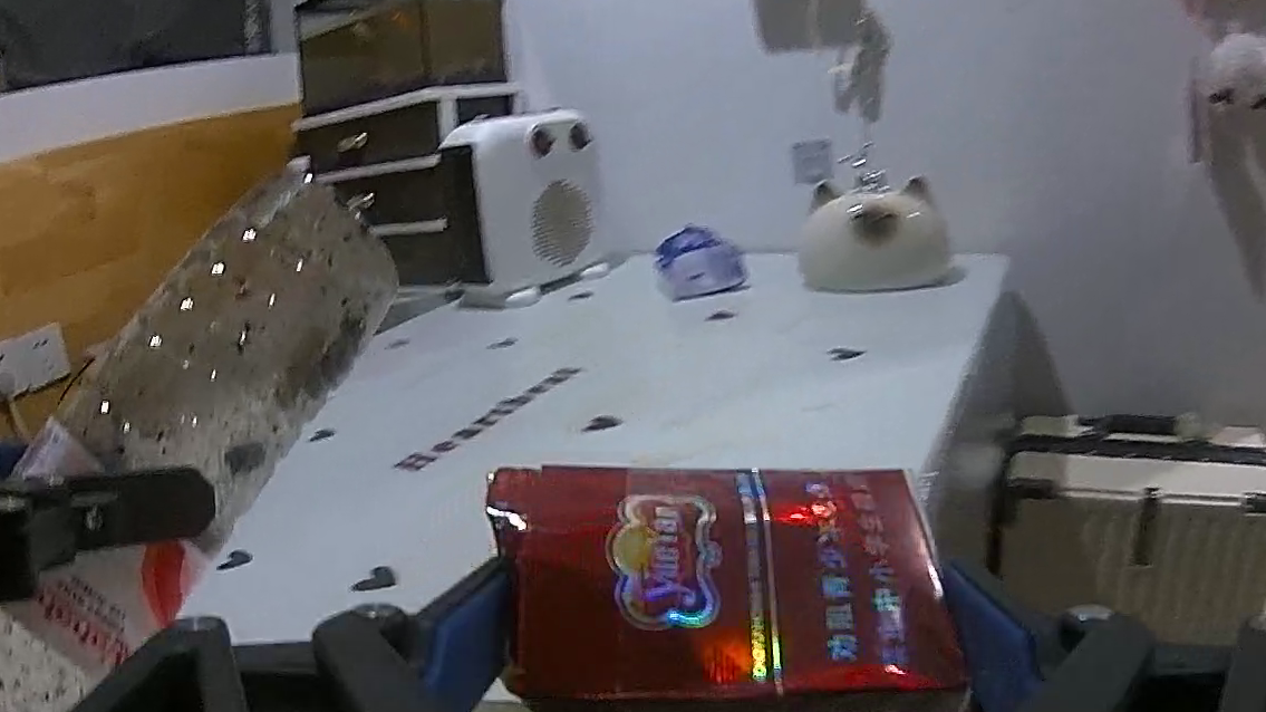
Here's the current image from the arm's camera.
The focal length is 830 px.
- In comparison with the pale suitcase @ x=1140, y=520, is the shiny red cigarette pack positioned left or right in the photo?
- left
- The cat-shaped ornament doesn't move. Which direction in the frame, up or down, does the shiny red cigarette pack have to travel to reach it?
- up
- If the robot picked up the pale suitcase @ x=1140, y=520, which horizontal direction would it need to carry it to reach the cat-shaped ornament?
- left
- Robot gripper fingers open to 7 centimetres: is the cat-shaped ornament too wide to fit between them?
- yes
- Does sliding the shiny red cigarette pack across to the cat-shaped ornament bring it closer to the camera or take it farther from the camera?
- farther
- When the pale suitcase @ x=1140, y=520 is moved to the cat-shaped ornament, is the motion up or down in the image?
- up
- which direction in depth does the pale suitcase @ x=1140, y=520 travel to get to the shiny red cigarette pack: farther from the camera or closer to it?
- closer
